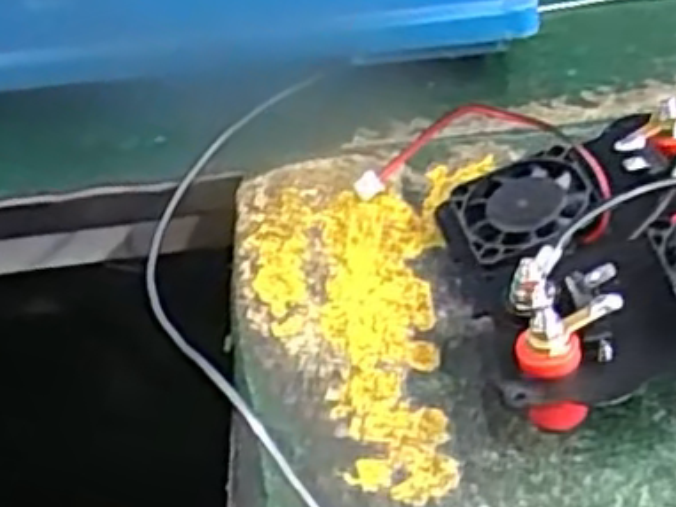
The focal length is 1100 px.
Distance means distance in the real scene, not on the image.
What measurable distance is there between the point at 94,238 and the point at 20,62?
0.075m

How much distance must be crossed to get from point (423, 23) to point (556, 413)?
189 mm

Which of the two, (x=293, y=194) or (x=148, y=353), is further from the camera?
(x=148, y=353)

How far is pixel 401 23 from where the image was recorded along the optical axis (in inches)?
16.59

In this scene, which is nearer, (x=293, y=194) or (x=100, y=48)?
(x=293, y=194)

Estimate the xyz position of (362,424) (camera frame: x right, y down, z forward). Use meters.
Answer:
(0.007, 0.046, 0.296)

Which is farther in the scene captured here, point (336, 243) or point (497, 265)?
point (336, 243)

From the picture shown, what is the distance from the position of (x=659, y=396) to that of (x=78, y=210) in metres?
0.227

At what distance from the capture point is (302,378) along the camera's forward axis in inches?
12.25

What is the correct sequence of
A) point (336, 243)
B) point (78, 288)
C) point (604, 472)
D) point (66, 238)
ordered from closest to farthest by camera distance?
point (604, 472), point (336, 243), point (66, 238), point (78, 288)

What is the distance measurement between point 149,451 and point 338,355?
1.075 m

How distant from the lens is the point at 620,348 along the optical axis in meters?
0.271

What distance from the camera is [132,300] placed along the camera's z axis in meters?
1.301

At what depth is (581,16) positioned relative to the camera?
465 millimetres

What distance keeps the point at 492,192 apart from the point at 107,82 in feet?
0.587

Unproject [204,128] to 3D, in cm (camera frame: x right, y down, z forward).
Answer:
(-5.3, -5.0, 43.7)

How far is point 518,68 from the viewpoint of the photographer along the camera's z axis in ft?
1.413

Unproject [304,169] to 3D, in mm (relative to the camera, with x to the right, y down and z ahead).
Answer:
(-12, -30, 390)

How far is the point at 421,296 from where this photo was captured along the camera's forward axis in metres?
0.333

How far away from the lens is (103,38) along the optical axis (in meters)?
0.437

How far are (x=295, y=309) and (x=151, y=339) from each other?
1.017m

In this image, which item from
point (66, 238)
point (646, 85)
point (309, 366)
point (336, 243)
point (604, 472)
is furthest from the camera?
point (66, 238)

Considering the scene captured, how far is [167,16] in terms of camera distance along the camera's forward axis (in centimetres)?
43.8
